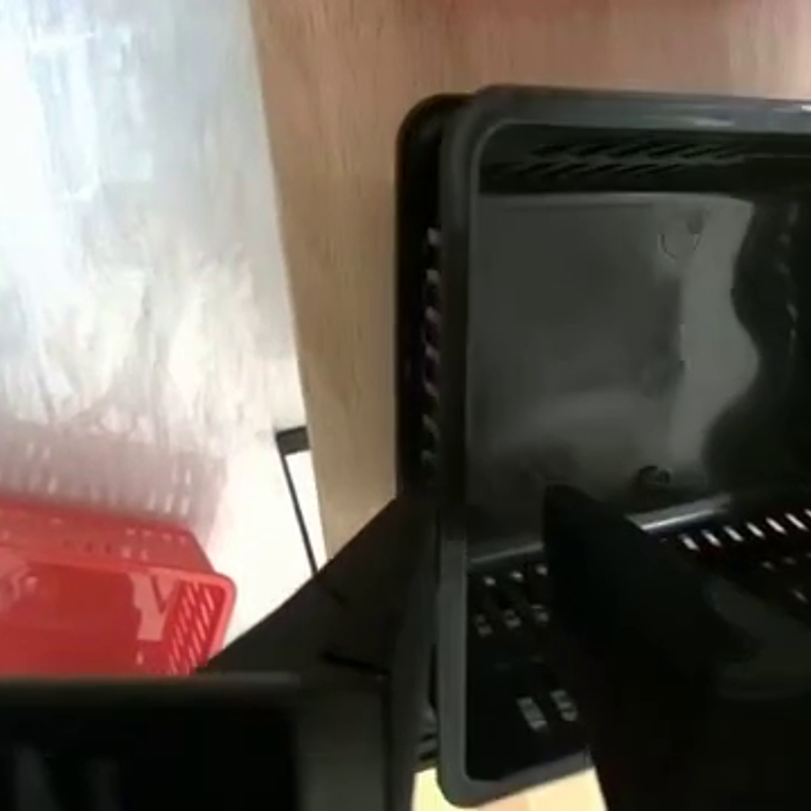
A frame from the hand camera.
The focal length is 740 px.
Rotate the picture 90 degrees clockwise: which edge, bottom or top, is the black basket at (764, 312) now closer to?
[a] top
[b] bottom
[b]
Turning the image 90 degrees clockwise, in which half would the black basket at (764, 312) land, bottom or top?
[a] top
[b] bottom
[b]
